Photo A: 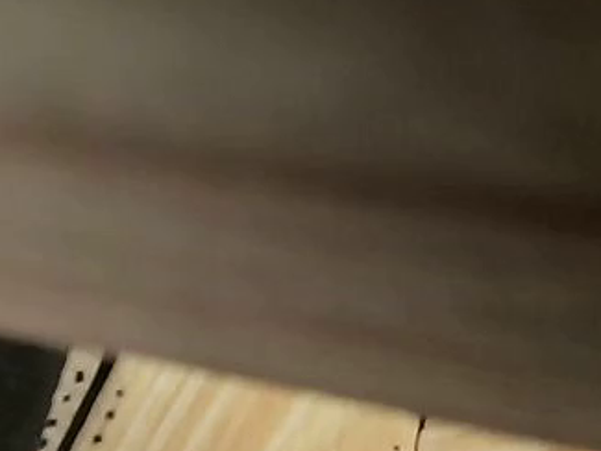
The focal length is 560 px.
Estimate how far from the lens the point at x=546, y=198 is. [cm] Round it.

5 centimeters.

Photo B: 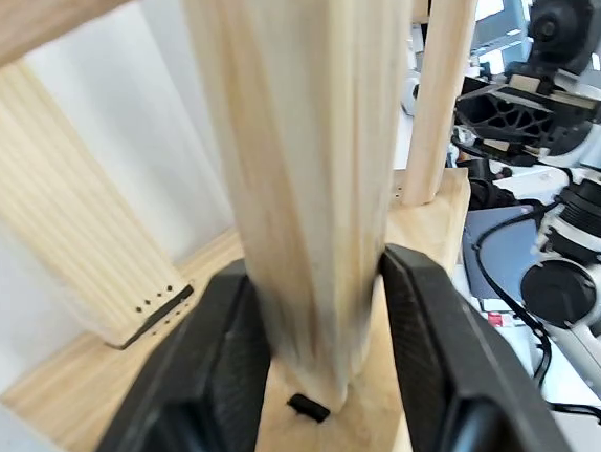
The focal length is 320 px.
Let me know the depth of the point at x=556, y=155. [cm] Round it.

24 centimeters.

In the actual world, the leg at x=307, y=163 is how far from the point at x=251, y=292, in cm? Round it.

3 centimeters.

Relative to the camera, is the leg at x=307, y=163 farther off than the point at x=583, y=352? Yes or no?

No.

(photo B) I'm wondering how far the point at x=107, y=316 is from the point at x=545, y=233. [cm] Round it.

38 centimeters.

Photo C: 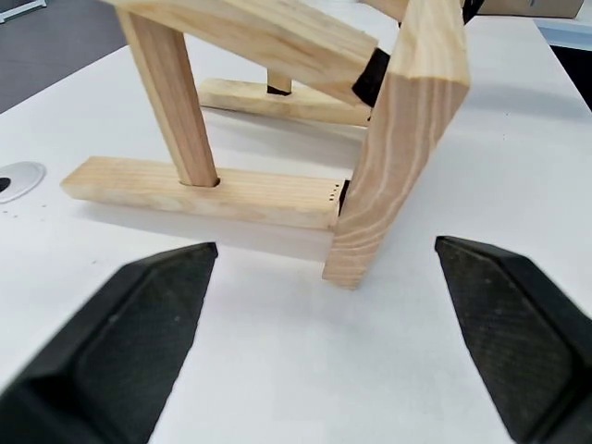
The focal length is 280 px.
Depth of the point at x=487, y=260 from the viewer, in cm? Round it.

7 centimeters.

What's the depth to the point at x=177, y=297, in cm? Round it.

8 centimeters.

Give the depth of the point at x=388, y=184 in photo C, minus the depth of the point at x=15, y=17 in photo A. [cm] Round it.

6 centimeters.

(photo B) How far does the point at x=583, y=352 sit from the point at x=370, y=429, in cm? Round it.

37 centimeters.

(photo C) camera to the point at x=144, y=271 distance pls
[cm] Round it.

7 centimeters.

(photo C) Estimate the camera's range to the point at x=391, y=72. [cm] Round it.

8 centimeters.

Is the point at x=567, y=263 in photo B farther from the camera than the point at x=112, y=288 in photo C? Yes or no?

Yes.

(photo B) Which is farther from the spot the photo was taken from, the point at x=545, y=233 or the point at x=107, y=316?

The point at x=545, y=233.

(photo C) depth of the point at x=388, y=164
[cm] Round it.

11 centimeters.

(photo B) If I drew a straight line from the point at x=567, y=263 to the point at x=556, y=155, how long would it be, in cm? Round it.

13 centimeters.

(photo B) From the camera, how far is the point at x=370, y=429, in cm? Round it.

9 centimeters.

